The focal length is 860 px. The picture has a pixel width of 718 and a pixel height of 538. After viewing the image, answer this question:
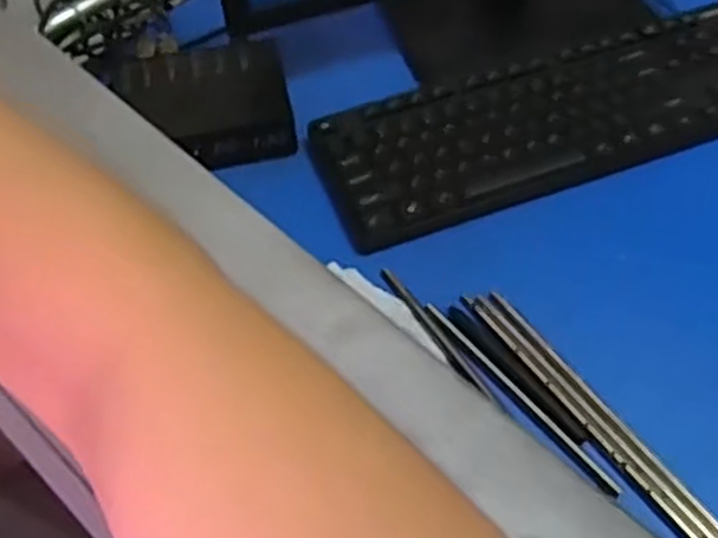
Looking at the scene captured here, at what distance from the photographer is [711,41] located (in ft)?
2.233

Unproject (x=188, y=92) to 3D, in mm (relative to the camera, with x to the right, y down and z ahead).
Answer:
(-130, -135, 666)

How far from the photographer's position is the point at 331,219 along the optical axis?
0.636 metres

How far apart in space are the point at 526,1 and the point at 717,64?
0.590 ft

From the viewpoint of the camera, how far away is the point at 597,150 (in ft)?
2.074

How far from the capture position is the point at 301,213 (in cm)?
63.7

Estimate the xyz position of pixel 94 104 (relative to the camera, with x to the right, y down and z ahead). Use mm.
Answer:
(-129, -80, 425)

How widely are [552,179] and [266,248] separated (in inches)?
12.68

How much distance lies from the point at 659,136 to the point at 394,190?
21.0 cm

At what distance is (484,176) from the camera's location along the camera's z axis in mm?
623

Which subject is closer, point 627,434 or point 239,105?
point 627,434

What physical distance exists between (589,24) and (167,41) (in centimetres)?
36.0

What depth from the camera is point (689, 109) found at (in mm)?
652

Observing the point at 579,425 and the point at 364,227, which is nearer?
the point at 579,425

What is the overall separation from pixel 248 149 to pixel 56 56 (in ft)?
0.721

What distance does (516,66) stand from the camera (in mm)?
677

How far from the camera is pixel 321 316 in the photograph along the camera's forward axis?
35.1 centimetres

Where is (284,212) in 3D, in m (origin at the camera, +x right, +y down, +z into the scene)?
(-0.055, -0.042, 0.638)

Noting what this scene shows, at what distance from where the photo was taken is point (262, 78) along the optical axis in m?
0.664

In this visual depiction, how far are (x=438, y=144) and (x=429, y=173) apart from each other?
2.7 centimetres

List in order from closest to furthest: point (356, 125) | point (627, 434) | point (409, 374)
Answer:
point (409, 374) < point (627, 434) < point (356, 125)

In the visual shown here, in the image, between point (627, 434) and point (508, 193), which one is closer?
point (627, 434)

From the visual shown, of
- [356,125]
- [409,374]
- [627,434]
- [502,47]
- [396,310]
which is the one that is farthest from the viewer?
[502,47]
